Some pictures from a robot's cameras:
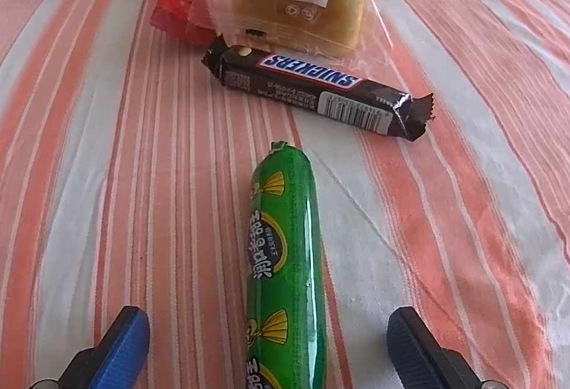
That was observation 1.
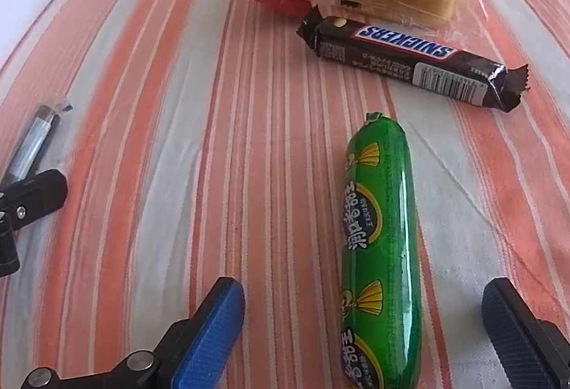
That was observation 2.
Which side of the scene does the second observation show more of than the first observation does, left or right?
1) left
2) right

1)

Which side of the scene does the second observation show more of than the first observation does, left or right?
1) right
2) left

2)

